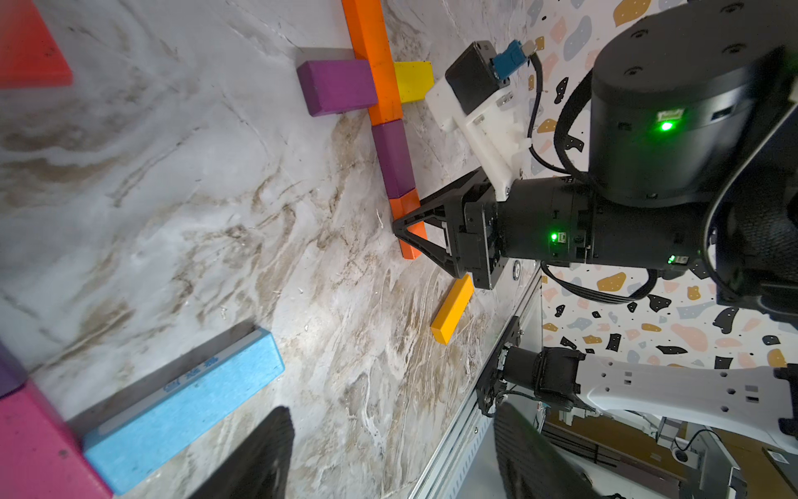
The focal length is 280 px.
### Please say distance from gripper finger tip until the yellow block near (414, 73).
[A] 14cm
[B] 51cm
[C] 98cm
[D] 27cm
D

### How far does the arm still need to advance before the fingertips are even with the long orange building block near (386, 106)?
[A] 45cm
[B] 14cm
[C] 20cm
[D] 30cm
C

### Robot, how far up or down in your own frame do you need to shift to line up with the blue block near (139, 439)?
[A] 4cm down
[B] 4cm up
A

### Left or right: which way must the jaws travel to line up with the dark purple block near (336, 84)?
[A] left
[B] right
A

